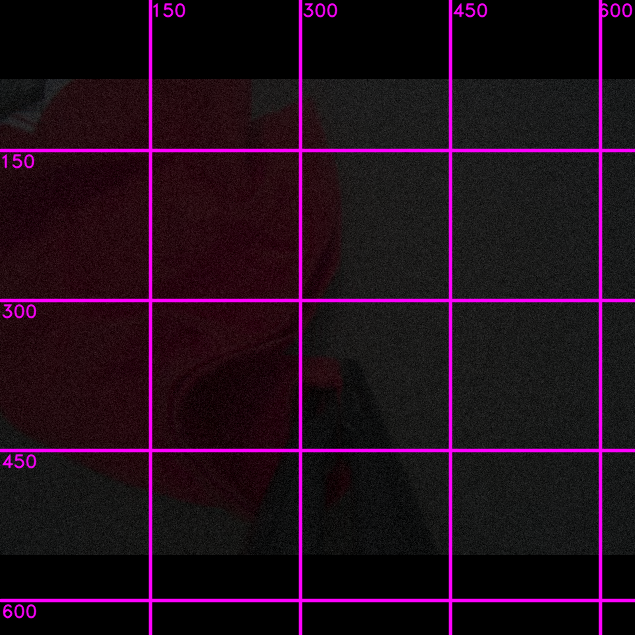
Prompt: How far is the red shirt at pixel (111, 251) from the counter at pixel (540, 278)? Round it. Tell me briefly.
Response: Roughly 8 inches.

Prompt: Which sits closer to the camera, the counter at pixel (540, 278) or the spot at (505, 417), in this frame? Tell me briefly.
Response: Closer: the spot at (505, 417)

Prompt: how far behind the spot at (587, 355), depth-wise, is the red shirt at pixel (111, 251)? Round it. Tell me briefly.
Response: Approximately 3 inches.

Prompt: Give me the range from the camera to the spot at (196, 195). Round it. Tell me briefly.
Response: 7 inches or so.

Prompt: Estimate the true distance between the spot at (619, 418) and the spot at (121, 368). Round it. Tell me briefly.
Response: 7 inches

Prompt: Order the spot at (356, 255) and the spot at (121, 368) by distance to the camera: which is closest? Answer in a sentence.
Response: That would be the spot at (121, 368).

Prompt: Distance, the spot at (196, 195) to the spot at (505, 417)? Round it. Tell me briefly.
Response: 7 inches or so.

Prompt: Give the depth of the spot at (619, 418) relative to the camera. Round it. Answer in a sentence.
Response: The camera is 4 inches from the spot at (619, 418).

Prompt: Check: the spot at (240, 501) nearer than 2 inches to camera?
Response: no

